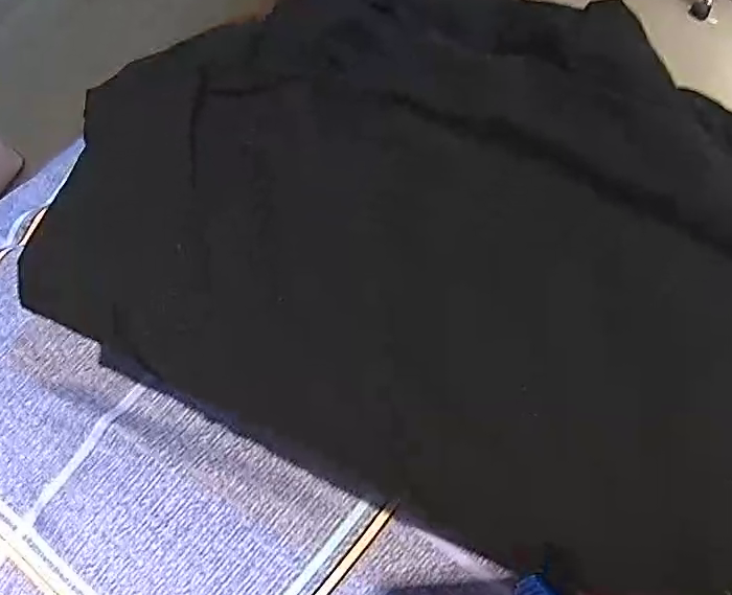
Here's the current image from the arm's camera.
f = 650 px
- How far into the scene is the spot at pixel (610, 409), counting from the camera (cm)? Roughly is fine. Say it as you would aloud.
- Twenty-three centimetres
- Need the closer of the spot at pixel (716, 74) and the spot at pixel (268, 193) to the camera.
- The spot at pixel (268, 193)
- Who's closer to the camera, the spot at pixel (624, 189) or the spot at pixel (156, 485)?
- The spot at pixel (624, 189)
- How far away from the viewer does the spot at pixel (261, 416) sit (cm)? Roughly is fine. Say it as you would aloud.
- Twenty-seven centimetres
- Depth reading at the spot at pixel (695, 397) (cm)? Roughly is fine. Say it as you would aloud.
- Twenty-three centimetres
- Roughly how far is the spot at pixel (268, 193) from the spot at pixel (716, 74) in the actual scene (cm)? Roughly is fine. Say it as you would aloud.
- One hundred seventy-one centimetres
- How far apart, point to point, are the spot at pixel (610, 409) and the spot at pixel (695, 397) (cm)? Roughly is fine. Say it as you would aloud.
- Four centimetres
